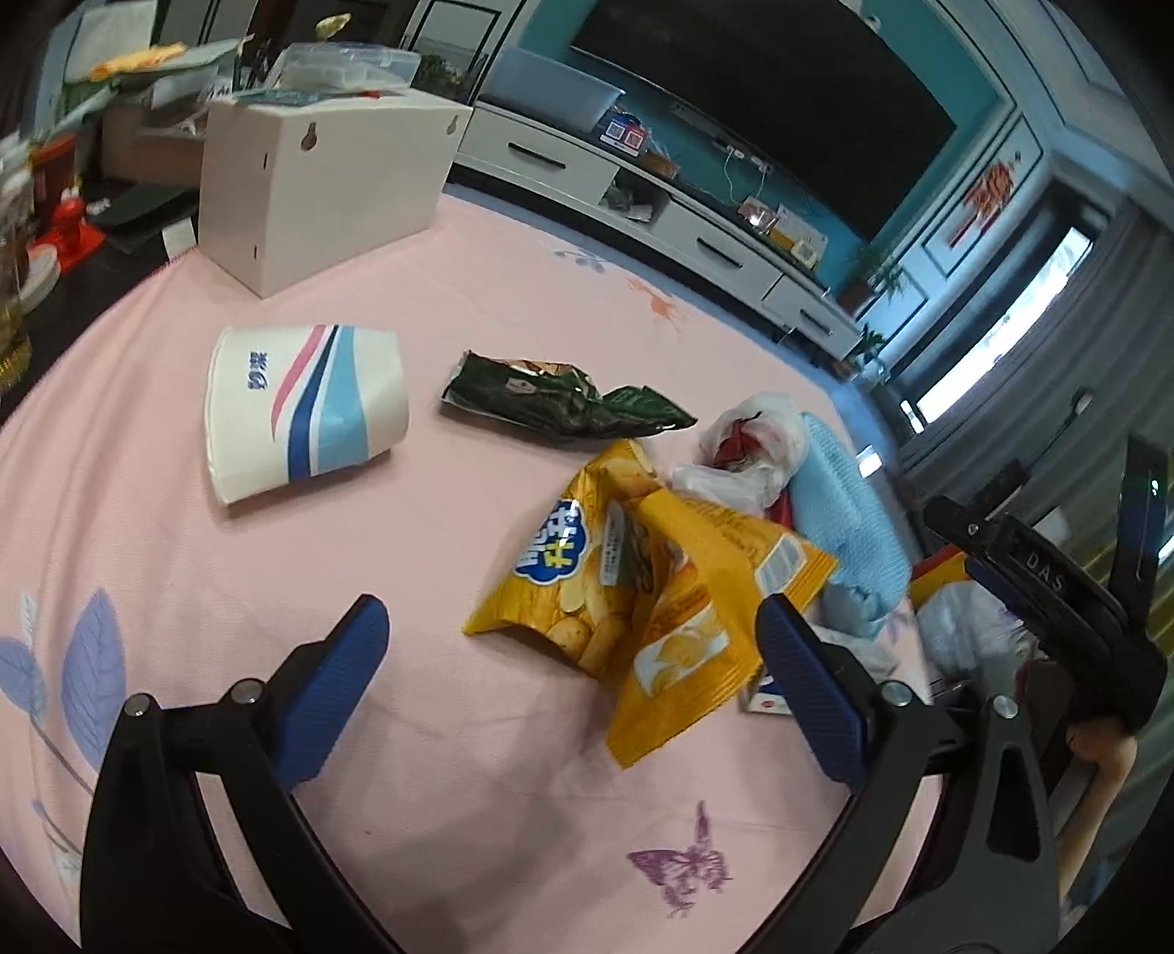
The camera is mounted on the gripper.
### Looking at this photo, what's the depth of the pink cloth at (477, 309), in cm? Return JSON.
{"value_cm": 30.1}

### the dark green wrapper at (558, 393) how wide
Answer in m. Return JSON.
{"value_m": 0.042}

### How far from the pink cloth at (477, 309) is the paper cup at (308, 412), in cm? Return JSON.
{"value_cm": 18.0}

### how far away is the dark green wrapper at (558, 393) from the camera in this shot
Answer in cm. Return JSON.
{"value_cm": 22.3}

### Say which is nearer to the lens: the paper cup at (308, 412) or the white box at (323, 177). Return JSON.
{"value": "paper cup"}

